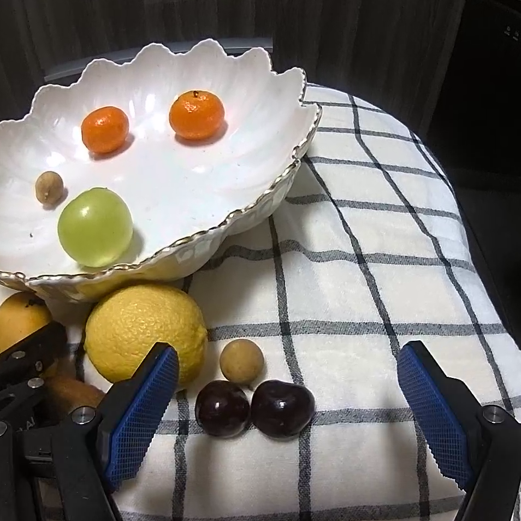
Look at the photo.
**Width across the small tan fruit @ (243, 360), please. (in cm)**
~2.4cm

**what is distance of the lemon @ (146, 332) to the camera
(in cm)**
~13.0cm

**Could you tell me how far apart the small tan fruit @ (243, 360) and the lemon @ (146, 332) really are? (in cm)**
~4.9cm

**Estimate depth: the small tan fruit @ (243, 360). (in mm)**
~155mm

